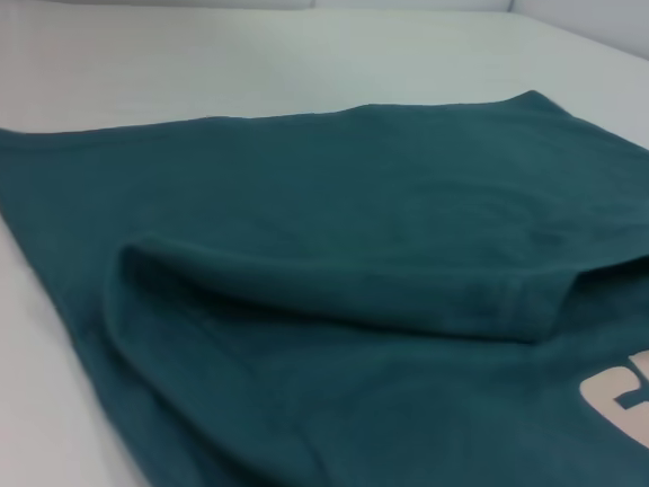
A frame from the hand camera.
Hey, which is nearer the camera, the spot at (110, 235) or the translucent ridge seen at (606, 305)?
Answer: Translucent ridge not found.
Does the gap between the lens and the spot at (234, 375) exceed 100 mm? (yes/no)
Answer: Yes.
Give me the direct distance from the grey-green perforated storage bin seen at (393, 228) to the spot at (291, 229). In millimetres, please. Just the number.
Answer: Not visible.
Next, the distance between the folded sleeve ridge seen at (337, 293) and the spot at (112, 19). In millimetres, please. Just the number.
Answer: 596
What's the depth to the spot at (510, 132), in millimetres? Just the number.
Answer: 610
